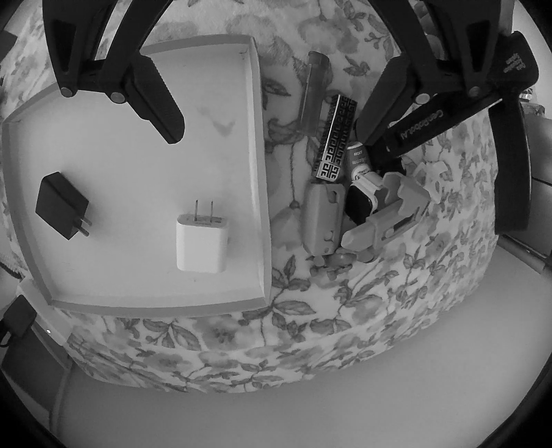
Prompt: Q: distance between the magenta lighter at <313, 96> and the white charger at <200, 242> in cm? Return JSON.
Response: {"estimate_cm": 15.2}

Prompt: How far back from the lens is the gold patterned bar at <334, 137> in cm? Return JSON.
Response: {"estimate_cm": 17.2}

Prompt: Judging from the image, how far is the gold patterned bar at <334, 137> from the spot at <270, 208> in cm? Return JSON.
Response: {"estimate_cm": 8.6}

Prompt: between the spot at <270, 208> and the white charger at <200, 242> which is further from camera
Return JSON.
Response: {"estimate": "spot at <270, 208>"}

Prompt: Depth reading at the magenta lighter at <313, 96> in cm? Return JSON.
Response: {"estimate_cm": 16.4}

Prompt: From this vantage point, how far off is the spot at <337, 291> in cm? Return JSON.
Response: {"estimate_cm": 24.5}

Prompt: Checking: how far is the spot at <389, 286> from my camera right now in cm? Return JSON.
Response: {"estimate_cm": 27.1}

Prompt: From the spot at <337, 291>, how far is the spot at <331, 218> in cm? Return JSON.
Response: {"estimate_cm": 11.8}

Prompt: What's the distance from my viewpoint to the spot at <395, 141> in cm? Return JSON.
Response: {"estimate_cm": 11.6}

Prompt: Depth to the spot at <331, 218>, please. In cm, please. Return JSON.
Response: {"estimate_cm": 18.7}

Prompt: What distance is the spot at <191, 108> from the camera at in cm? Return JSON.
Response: {"estimate_cm": 15.0}

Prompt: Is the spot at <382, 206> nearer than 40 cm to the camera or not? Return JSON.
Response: {"estimate": true}

